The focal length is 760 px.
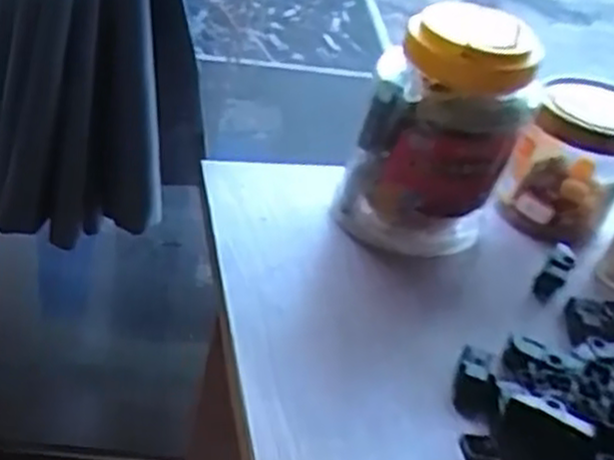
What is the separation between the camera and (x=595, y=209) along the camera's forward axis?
0.67m

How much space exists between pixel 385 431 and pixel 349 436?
0.02m

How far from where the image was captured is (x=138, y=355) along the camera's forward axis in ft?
4.43

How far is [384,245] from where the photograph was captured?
623mm

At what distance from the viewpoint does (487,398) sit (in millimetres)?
506

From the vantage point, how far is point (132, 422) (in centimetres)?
137.2

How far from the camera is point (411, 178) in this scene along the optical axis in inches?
22.61

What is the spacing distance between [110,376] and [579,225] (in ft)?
3.02

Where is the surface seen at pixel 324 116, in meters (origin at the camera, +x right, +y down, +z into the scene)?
(0.021, -0.175, 1.204)

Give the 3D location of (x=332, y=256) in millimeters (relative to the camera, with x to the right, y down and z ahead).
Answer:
(16, 20, 606)

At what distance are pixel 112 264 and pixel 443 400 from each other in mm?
861

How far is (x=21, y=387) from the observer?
4.306 ft

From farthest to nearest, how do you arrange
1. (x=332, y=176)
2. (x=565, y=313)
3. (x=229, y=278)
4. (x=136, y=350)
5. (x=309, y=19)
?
(x=309, y=19)
(x=136, y=350)
(x=332, y=176)
(x=565, y=313)
(x=229, y=278)

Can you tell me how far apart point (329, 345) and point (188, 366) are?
879mm

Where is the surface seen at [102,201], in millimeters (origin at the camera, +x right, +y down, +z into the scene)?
(-198, -27, 718)

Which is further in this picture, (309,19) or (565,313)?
(309,19)

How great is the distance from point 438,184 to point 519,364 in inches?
5.13

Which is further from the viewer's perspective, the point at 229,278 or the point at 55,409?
the point at 55,409

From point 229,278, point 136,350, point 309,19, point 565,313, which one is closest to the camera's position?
point 229,278

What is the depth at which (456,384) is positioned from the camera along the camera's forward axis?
0.52 m

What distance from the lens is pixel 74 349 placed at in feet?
4.34

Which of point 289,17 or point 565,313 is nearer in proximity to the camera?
point 565,313

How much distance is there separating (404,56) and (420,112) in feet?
0.14
